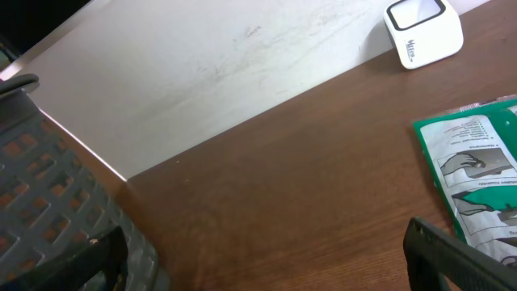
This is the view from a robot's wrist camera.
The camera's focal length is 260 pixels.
Q: Give the along-axis distance from the fingertip plane to the packet.
A) 0.301 meters B) 0.940 meters C) 0.170 meters D) 0.532 meters
A: C)
Q: can u tell if the packet is left or right of gripper
A) left B) right
A: B)
